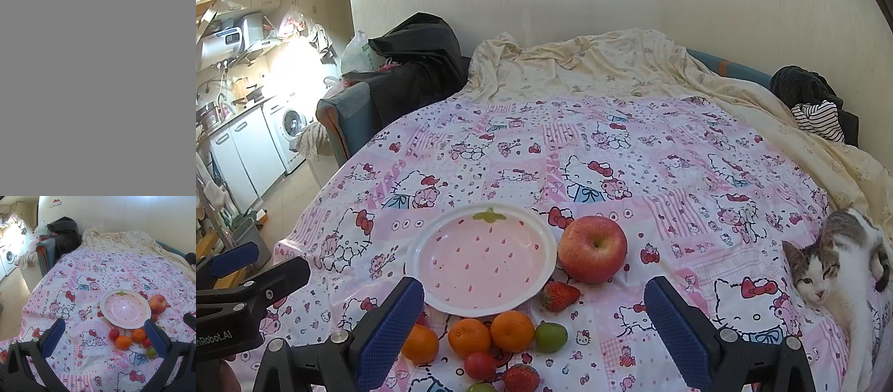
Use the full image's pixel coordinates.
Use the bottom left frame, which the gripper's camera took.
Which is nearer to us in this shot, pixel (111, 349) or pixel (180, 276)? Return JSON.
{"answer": "pixel (111, 349)"}
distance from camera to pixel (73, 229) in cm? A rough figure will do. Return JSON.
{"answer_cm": 96}
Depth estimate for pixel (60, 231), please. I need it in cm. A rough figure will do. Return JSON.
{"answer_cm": 88}
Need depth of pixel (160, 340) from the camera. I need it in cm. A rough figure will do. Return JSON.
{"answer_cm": 6}
